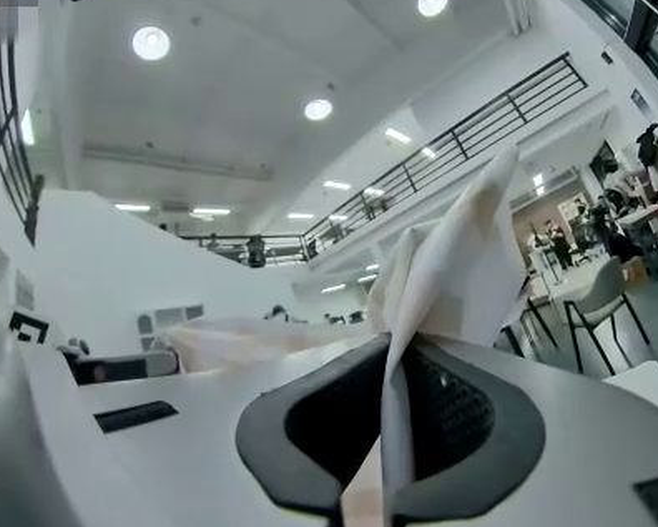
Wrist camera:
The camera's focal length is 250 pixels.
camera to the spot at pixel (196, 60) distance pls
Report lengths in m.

3.63 m

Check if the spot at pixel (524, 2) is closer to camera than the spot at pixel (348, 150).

yes

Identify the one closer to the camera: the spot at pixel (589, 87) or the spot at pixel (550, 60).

the spot at pixel (589, 87)

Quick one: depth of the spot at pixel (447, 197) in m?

3.97 m

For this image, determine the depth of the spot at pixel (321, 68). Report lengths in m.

4.31 m

